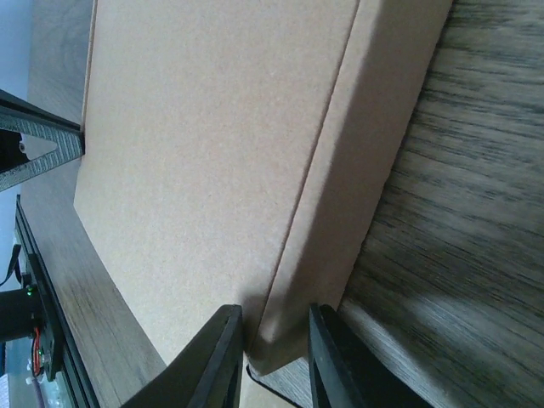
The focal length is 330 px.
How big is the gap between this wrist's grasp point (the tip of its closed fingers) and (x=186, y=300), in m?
0.04

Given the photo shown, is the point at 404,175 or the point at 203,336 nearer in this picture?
the point at 203,336

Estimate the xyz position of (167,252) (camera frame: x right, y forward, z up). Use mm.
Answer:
(-40, 129, -19)

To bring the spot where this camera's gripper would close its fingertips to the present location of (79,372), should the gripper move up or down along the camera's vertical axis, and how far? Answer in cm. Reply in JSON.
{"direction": "down", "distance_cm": 13.3}

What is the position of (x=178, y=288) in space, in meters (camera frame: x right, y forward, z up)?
(-0.034, 0.122, -0.031)

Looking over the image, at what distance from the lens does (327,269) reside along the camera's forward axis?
94mm

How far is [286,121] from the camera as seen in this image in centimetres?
8.6

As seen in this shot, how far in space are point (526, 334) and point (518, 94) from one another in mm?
55

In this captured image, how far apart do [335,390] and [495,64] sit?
8.2 centimetres

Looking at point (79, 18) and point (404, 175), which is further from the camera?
point (79, 18)

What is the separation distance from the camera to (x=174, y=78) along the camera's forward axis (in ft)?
0.42

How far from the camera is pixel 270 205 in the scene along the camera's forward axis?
0.293 ft

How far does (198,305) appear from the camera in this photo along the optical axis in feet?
0.37

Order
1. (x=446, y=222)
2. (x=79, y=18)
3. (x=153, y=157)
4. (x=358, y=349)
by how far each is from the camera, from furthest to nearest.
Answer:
(x=79, y=18), (x=153, y=157), (x=446, y=222), (x=358, y=349)

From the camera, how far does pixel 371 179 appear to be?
0.301ft

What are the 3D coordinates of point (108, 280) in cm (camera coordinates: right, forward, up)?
(-13.4, 27.2, -6.3)

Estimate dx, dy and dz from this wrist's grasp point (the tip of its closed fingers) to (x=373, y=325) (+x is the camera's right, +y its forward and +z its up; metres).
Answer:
(0.030, 0.007, -0.003)

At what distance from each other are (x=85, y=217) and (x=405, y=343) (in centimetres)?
19.8

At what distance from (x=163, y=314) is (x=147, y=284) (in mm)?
19

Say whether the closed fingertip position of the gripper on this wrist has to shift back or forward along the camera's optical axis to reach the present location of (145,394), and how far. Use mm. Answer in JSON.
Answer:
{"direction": "back", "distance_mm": 44}

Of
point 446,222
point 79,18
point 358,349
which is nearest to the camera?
point 358,349

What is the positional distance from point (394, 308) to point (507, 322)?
0.092 feet

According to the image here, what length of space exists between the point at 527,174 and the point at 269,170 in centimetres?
6.1

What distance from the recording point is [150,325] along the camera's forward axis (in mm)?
139

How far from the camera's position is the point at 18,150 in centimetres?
22.4

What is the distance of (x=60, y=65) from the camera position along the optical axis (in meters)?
0.38
